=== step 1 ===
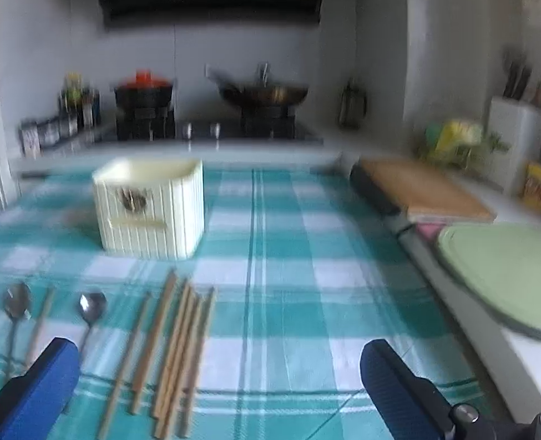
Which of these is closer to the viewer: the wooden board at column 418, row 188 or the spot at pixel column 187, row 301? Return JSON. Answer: {"result": "spot at pixel column 187, row 301"}
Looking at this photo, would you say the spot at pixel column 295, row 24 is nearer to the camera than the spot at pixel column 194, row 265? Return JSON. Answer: {"result": false}
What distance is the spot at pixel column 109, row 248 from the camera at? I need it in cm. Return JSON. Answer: {"result_cm": 51.2}
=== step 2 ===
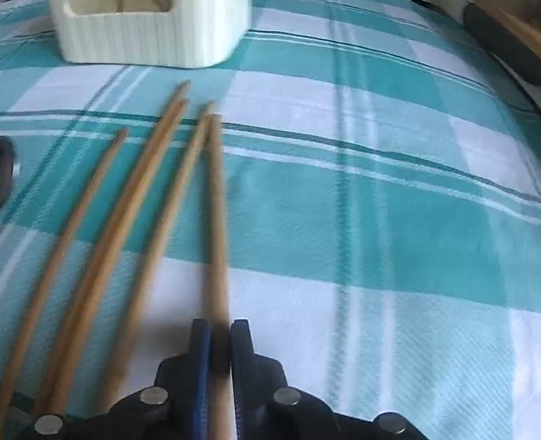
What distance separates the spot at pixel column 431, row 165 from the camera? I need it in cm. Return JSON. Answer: {"result_cm": 20.5}
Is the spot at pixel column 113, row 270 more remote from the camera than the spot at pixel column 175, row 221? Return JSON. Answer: {"result": false}
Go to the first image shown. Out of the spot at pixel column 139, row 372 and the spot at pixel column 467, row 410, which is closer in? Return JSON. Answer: {"result": "spot at pixel column 467, row 410"}
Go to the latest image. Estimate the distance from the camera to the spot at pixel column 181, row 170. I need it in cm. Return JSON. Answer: {"result_cm": 17.0}
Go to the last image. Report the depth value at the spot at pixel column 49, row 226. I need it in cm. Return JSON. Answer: {"result_cm": 14.2}
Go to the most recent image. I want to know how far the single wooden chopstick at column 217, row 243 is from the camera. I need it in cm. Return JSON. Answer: {"result_cm": 14.7}
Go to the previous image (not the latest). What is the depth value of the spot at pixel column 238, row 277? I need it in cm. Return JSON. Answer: {"result_cm": 48.2}
